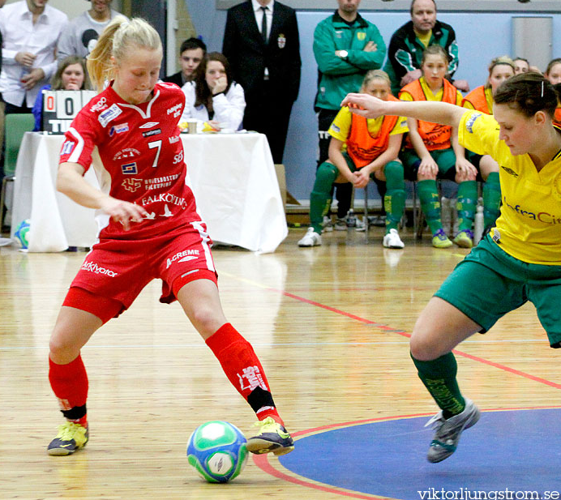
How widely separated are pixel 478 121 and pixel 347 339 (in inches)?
136

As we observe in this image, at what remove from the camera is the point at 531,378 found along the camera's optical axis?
7408 millimetres

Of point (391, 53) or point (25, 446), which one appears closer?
point (25, 446)

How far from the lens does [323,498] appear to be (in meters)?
4.70

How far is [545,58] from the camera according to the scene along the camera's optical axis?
20957 mm

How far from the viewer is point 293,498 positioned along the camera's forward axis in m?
4.72

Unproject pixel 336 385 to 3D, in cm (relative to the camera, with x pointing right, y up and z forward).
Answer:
(23, -56, 722)

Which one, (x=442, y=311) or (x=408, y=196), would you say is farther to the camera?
(x=408, y=196)

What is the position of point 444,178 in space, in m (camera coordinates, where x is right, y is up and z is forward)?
(1.61, 0.70, 17.25)

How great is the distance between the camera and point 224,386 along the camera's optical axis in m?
7.26

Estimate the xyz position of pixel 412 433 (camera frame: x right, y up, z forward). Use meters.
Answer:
(0.44, -0.62, 5.91)

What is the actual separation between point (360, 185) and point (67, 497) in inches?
459

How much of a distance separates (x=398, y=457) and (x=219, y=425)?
22.7 inches

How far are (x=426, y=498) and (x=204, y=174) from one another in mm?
10826

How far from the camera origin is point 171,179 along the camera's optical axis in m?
5.80

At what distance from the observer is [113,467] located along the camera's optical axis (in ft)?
17.5

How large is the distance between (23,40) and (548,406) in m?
12.1

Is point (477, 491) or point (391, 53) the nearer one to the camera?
point (477, 491)

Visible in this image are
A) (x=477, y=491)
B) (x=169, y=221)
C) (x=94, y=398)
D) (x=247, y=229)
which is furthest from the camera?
(x=247, y=229)

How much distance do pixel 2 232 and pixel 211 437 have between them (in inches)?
536

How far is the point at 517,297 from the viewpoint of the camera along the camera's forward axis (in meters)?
5.46

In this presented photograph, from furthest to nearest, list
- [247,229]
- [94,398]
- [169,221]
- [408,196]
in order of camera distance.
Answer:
[408,196], [247,229], [94,398], [169,221]

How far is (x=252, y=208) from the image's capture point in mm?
15497
